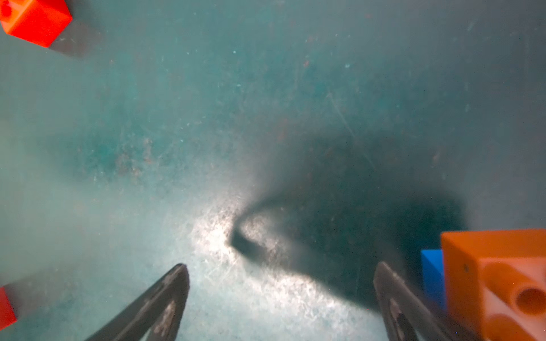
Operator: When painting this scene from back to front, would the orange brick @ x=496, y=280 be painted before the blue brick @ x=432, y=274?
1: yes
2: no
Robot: 2
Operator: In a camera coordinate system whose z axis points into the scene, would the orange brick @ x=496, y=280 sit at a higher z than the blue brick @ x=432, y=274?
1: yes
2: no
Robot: 2
